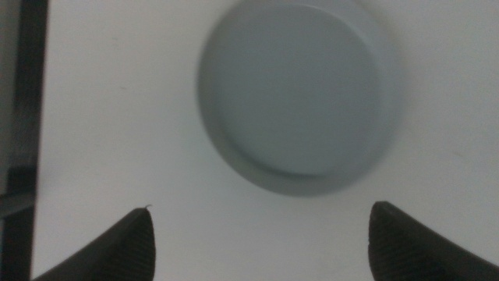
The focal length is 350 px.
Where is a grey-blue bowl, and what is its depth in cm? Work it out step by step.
Position in the image: (296, 94)
Endpoints: (198, 97), (401, 97)
Size in the image = 401 - 198 = 203 px
Real size ~ 18.9 cm
Depth = focal length * real size / size in the image = 350 * 18.9 / 203 = 32.6 cm
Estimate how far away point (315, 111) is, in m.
0.326
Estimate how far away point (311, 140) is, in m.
0.326
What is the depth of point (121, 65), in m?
0.313
